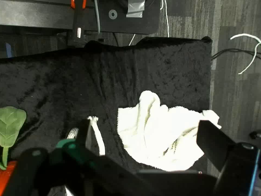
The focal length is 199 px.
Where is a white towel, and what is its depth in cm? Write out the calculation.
Position in the image: (163, 136)
Opposite edges: (154, 167), (173, 107)
Span in the image = sqrt((173 - 154)^2 + (167 - 107)^2) = 63 px
Physical span: about 16.0 cm
Distance = focal length * physical span / span in the image = 199 * 16.0 / 63 = 50.5 cm
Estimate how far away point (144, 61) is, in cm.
47.1
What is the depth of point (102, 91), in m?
0.455
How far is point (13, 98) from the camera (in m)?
0.405
